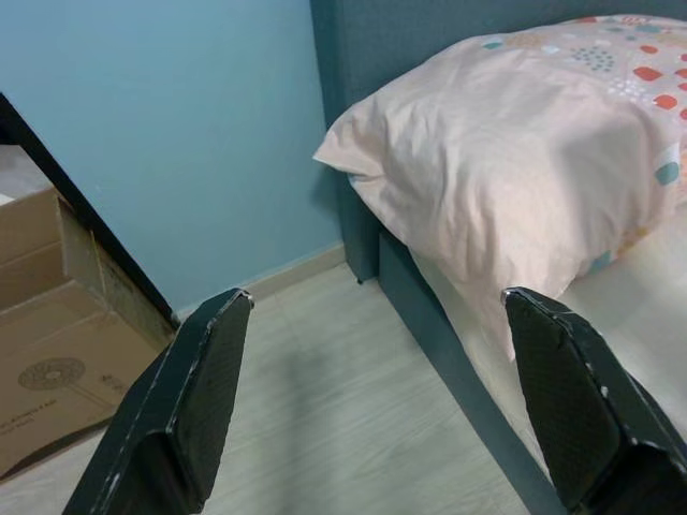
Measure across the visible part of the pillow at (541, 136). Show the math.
Physical size ≈ 35.8 cm
Edges: (458, 44), (636, 241)
Size in pixels = sqrt((636 - 458)^2 + (241 - 44)^2) = 266 px
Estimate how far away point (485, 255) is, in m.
0.471
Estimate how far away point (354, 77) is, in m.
0.616
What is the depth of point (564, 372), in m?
0.082
